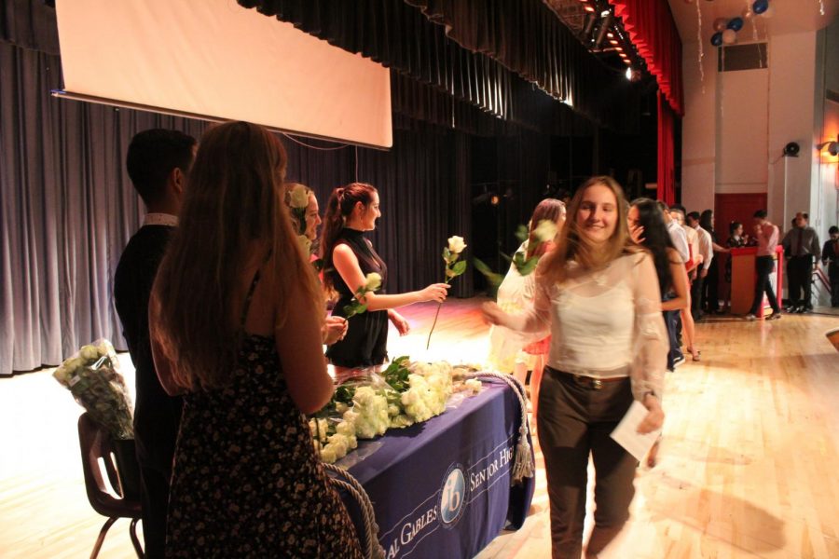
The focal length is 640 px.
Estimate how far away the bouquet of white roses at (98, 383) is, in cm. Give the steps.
Edge pixels: (64, 361), (134, 437)
True span: about 31.9 cm
Apparent span = sqrt((134 - 64)^2 + (437 - 361)^2) = 103 px
Distance from the camera = focal length * true span / apparent span = 640 * 31.9 / 103 = 198.2 cm
